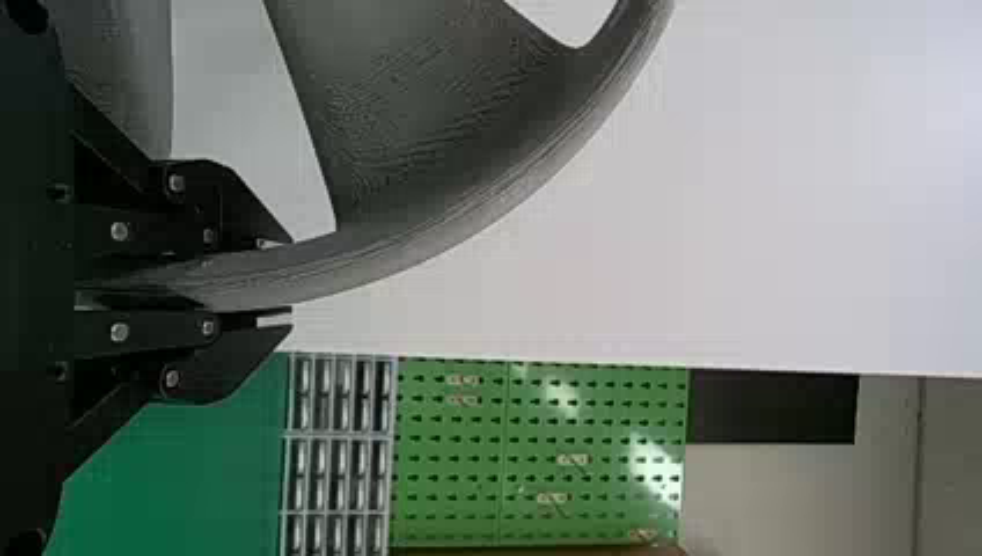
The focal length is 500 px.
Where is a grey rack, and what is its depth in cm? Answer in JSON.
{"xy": [334, 462], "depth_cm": 104.7}
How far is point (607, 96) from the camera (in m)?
0.124
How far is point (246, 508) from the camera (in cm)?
82.4
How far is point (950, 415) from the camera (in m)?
1.475
